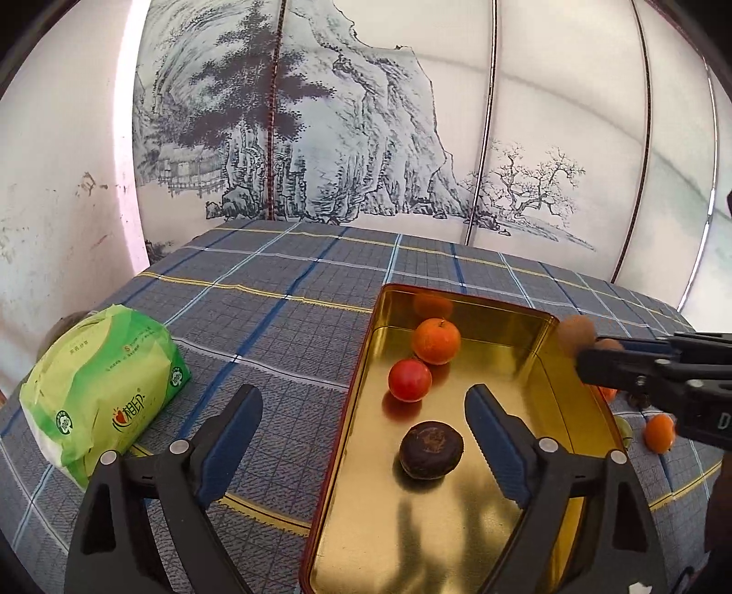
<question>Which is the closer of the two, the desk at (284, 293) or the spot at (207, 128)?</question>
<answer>The desk at (284, 293)</answer>
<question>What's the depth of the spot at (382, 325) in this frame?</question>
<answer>~0.264 m</answer>
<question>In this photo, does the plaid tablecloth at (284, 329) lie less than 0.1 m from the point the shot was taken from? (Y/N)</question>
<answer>N</answer>
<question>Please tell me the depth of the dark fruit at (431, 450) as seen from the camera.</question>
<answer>~0.140 m</answer>
